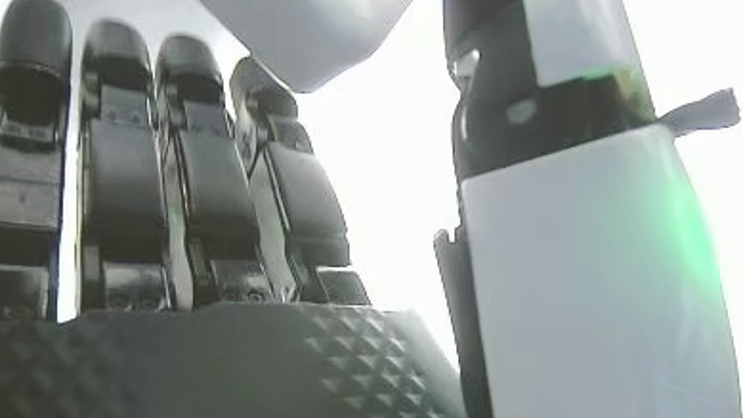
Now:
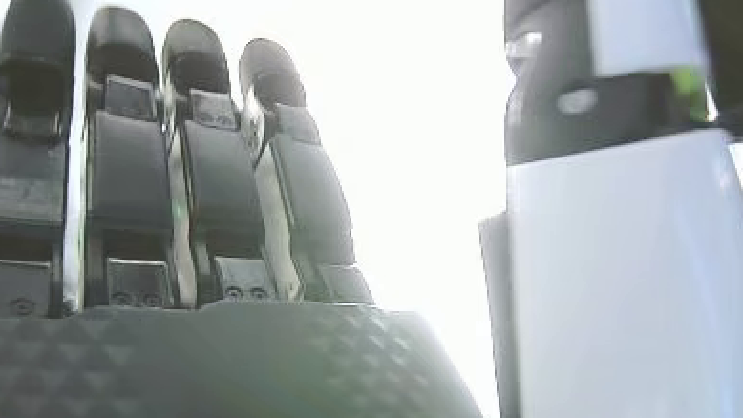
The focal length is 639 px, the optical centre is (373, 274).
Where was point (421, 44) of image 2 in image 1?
[421, 69]
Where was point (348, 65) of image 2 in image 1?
[334, 117]
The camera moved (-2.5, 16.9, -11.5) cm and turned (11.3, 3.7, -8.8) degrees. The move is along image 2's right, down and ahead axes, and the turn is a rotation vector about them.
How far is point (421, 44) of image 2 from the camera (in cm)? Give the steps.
In image 1: (421, 69)
Lens distortion: small
Without the rotation = (421, 69) rotated by (-11.3, -3.7, 8.8) degrees = (399, 208)
Disparity in y = 208 - 44 = 164 px
Pixels from centre = 208 - 274 = -66 px
Depth = (focal length * move down - pixels from centre * move ahead) / disparity = (639 * 16.9 - (-66) * (-11.5)) / 164 = (10799.1 - 759) / 164 = 10040.1 / 164 = 61.2 cm
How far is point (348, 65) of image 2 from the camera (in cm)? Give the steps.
In image 1: (334, 117)
Lens distortion: small
Without the rotation = (334, 117) rotated by (-11.3, -3.7, 8.8) degrees = (309, 238)
Disparity in y = 238 - 65 = 173 px
Pixels from centre = 238 - 274 = -36 px
Depth = (focal length * move down - pixels from centre * move ahead) / disparity = (639 * 16.9 - (-36) * (-11.5)) / 173 = (10799.1 - 414) / 173 = 10385.1 / 173 = 60.0 cm
